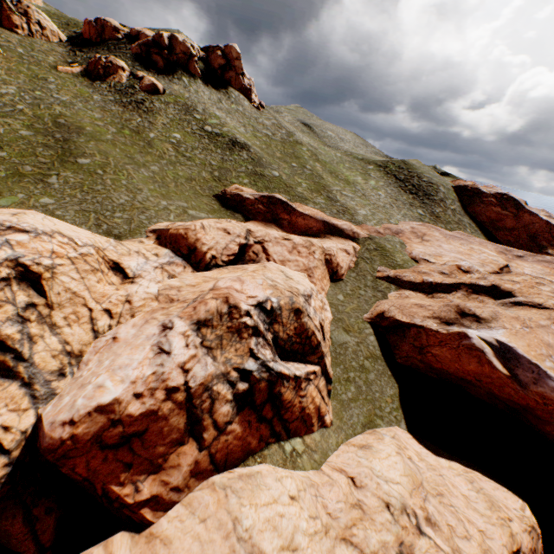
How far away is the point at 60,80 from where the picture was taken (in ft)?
126

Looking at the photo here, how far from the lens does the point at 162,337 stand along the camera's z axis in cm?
1411

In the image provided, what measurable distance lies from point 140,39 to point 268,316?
59.2 m

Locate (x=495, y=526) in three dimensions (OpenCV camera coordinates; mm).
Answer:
(10998, 12566, 13938)

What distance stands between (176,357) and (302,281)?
10.1 meters

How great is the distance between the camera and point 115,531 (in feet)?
36.4

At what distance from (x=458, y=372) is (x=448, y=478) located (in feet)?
25.0

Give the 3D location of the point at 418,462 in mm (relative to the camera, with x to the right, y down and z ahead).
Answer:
(8175, 10725, 16000)

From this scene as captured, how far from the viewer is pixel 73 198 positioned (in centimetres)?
2392

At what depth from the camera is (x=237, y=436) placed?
13242 millimetres

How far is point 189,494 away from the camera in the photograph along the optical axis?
1184cm

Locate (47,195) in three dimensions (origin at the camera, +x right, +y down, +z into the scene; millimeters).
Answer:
(-19303, -6871, 23266)

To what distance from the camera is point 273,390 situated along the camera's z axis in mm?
14219

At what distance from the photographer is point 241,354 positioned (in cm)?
1423

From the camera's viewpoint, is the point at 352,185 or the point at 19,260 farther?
the point at 352,185

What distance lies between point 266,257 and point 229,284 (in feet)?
28.0

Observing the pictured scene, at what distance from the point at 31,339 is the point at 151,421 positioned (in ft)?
22.8

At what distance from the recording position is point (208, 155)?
3834 cm

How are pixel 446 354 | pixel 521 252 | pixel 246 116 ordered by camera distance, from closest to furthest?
1. pixel 446 354
2. pixel 521 252
3. pixel 246 116

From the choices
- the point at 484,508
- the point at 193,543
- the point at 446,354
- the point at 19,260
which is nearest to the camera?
the point at 193,543

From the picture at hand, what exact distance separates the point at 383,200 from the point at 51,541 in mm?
51499

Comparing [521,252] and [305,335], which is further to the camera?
[521,252]

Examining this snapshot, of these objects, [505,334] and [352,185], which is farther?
[352,185]
